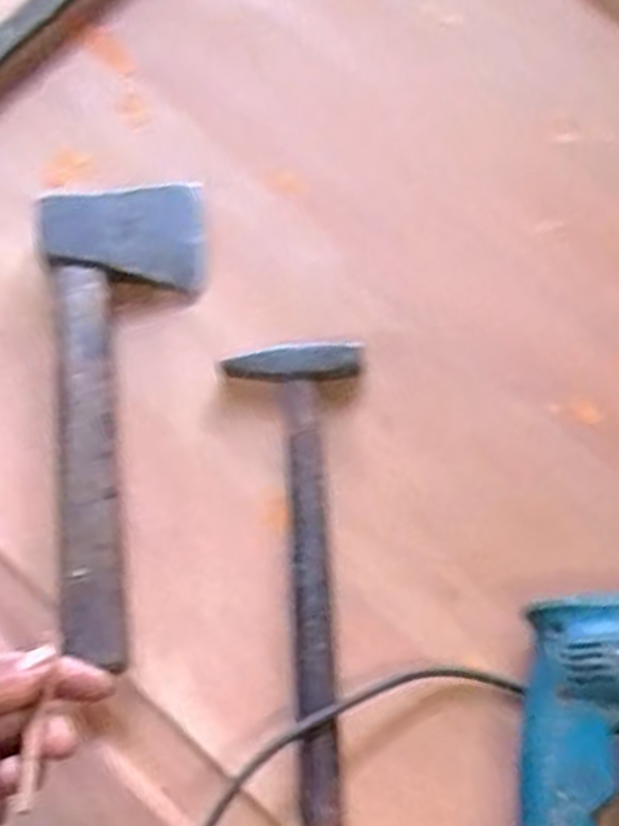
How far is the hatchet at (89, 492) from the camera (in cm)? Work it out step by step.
Opposite edges: (98, 191), (123, 672)
Actual span ≈ 30.0 cm
Span in the image = √((123 − 98)² + (672 − 191)²) = 482 px
Focal length ≈ 1040 px
Depth = focal length × actual span / span in the image = 1040 × 30.0 / 482 = 64.7 cm
